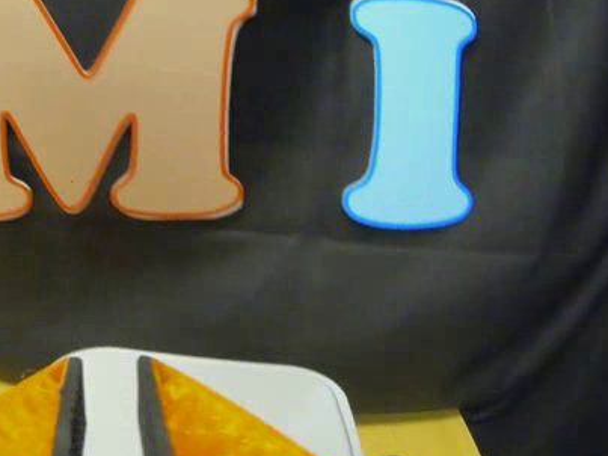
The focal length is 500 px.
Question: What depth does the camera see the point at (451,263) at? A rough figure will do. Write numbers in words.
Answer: Fifty-seven centimetres.

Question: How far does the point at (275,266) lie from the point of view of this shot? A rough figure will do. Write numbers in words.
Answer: Fifty-four centimetres.

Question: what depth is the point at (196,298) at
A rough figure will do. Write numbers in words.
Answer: Fifty-four centimetres.

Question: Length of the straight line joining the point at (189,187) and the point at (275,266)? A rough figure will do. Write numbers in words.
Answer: Fourteen centimetres.

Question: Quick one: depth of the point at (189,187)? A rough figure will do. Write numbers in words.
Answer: Forty-eight centimetres.

